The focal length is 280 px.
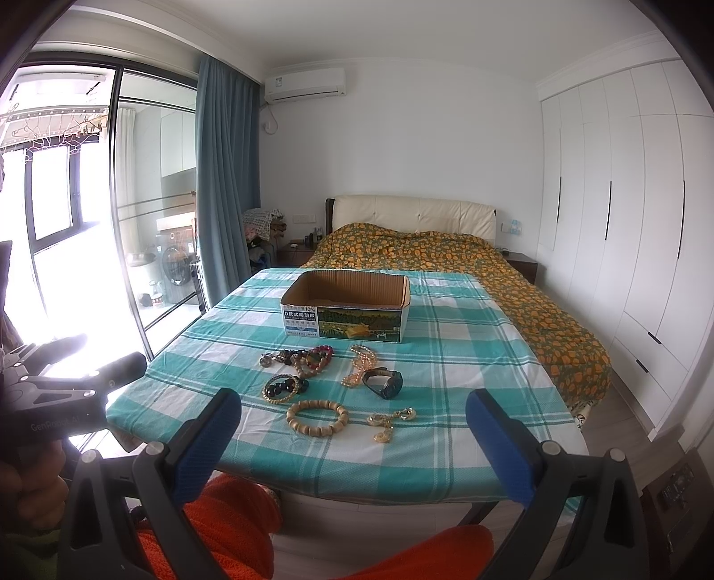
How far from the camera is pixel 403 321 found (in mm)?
570

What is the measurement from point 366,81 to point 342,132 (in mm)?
623

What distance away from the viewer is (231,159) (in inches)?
72.33

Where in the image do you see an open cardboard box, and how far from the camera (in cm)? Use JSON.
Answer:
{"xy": [345, 312], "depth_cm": 57.1}

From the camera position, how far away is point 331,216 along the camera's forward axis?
8.561 ft

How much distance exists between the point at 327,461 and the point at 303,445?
0.145 feet

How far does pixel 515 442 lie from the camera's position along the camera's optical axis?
0.251 ft

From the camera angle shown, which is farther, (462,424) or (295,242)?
(295,242)

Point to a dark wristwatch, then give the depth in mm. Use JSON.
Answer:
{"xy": [383, 383], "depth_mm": 464}

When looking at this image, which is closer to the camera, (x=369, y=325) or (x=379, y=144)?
(x=369, y=325)

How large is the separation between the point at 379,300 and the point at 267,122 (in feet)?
8.698

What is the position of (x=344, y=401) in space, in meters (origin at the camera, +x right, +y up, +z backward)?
(-0.012, -0.151, -0.427)

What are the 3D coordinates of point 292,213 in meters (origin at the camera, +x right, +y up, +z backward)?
(-0.625, 0.997, -2.702)

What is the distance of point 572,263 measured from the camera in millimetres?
1598

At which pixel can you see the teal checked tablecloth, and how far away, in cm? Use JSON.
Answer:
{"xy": [468, 366], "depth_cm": 49.8}

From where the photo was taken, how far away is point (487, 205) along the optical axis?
2.342 meters

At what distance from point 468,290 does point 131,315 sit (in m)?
1.923

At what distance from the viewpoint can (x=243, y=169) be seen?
88.61 inches

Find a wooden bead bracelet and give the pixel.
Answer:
(317, 414)

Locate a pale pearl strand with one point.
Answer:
(359, 364)

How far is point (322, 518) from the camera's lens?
803mm

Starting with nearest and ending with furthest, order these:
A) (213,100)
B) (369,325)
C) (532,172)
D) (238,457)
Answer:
(238,457) → (369,325) → (213,100) → (532,172)
